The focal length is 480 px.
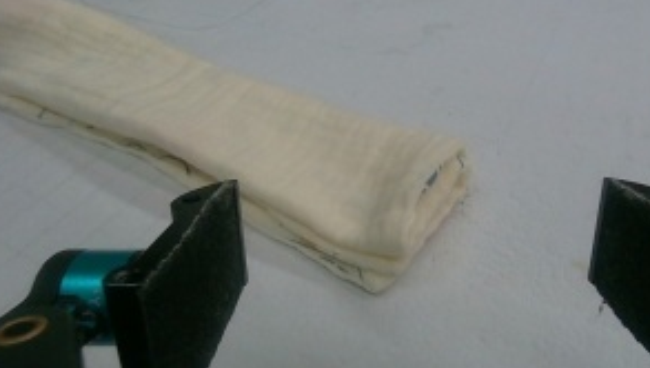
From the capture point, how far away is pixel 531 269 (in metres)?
0.17

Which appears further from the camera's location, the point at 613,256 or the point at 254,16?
the point at 254,16

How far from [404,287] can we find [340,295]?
24mm

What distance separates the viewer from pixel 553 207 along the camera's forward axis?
19.4cm

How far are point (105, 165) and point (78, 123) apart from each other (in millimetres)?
38

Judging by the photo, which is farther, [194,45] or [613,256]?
[194,45]

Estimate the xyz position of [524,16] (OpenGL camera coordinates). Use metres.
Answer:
(0.135, 0.113, -0.315)

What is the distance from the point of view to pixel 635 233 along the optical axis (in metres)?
0.08

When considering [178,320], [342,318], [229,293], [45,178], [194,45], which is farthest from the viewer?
[194,45]

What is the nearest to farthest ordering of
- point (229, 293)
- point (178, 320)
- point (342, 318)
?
1. point (178, 320)
2. point (229, 293)
3. point (342, 318)

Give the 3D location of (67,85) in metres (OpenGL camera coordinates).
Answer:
(-0.129, 0.050, -0.255)

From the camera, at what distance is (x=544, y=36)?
29.6 cm

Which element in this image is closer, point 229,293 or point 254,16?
point 229,293

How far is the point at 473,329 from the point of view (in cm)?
15.9

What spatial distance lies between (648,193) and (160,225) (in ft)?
0.59

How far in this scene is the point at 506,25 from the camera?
30.9cm

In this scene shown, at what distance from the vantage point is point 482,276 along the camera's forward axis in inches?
6.86

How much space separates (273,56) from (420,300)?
19.3 centimetres

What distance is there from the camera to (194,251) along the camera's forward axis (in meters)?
0.08

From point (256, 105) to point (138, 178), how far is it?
2.53 inches

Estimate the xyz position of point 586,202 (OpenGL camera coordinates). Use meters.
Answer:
(0.111, -0.008, -0.194)

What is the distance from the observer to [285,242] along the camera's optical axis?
19.4 centimetres

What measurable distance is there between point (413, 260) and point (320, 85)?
0.430 feet
